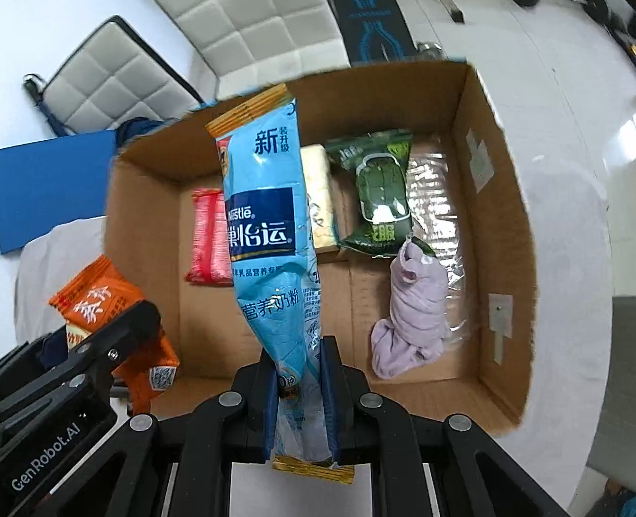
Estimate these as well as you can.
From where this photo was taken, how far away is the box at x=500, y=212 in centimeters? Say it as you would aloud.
Eighteen centimetres.
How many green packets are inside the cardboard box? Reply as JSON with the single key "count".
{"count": 1}
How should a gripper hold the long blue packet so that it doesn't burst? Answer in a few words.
Gently, without squeezing hard
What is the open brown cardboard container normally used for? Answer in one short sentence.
It is used for storing or shipping goods.
